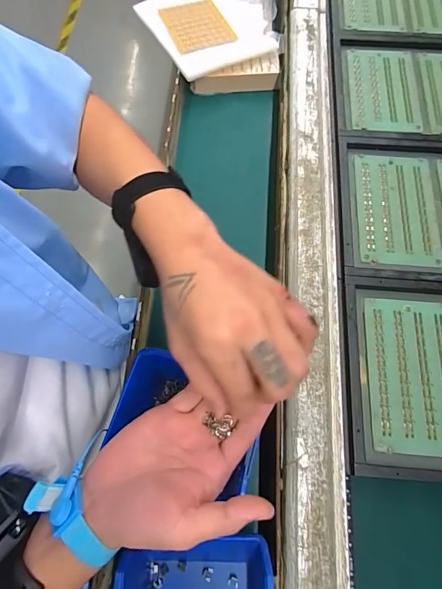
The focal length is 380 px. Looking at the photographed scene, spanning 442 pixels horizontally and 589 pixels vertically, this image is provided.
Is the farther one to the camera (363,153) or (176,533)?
(363,153)

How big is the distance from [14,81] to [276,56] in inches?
15.71

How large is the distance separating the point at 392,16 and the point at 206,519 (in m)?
0.655

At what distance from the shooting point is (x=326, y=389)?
0.336 meters

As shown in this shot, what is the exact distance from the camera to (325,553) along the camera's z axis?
29.3 cm

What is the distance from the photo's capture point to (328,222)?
0.399 meters

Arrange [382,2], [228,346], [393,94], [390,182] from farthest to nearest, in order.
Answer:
[382,2]
[393,94]
[390,182]
[228,346]

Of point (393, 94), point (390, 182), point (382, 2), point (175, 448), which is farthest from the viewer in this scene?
point (382, 2)

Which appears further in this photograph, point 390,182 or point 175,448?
point 390,182

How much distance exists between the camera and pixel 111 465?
28.2cm

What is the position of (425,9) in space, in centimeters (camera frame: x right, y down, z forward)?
(29.6, -41.4, 53.1)

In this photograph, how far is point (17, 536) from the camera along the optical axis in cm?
28.5

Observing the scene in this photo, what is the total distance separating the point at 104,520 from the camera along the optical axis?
0.258 m

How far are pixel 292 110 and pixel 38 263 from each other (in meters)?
0.365

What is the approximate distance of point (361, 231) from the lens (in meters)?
0.403

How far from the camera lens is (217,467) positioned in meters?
0.286

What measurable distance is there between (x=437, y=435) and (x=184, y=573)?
25.4 cm

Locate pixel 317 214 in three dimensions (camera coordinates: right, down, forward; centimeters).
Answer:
(10.3, -8.6, 39.8)

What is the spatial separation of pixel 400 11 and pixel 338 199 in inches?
13.60

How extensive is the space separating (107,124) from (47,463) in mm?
307

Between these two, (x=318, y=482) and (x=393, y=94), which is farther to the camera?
(x=393, y=94)

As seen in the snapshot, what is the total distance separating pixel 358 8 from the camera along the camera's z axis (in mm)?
526

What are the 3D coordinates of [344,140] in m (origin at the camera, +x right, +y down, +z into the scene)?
(0.146, -0.183, 0.438)
